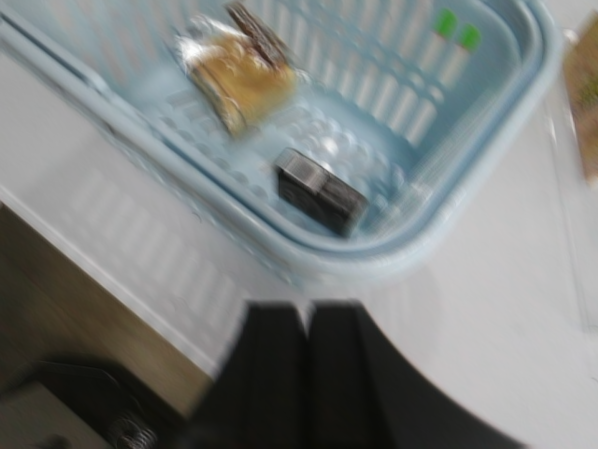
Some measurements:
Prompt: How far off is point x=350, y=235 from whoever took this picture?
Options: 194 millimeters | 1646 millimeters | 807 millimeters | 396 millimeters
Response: 396 millimeters

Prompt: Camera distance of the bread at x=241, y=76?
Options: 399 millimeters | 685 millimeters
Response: 399 millimeters

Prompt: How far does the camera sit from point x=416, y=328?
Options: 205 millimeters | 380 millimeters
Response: 380 millimeters

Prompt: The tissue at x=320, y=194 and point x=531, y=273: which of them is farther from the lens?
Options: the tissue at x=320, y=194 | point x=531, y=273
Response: point x=531, y=273

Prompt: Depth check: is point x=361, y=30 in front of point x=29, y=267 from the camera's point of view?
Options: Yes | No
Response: Yes

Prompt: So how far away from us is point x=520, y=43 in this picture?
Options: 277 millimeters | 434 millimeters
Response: 277 millimeters

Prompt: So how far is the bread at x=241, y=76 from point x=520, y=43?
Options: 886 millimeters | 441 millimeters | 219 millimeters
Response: 219 millimeters

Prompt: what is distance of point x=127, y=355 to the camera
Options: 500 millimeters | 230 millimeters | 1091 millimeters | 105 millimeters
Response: 1091 millimeters

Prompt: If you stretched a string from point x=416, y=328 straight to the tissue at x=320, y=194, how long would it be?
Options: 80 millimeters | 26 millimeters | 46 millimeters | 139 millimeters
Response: 139 millimeters

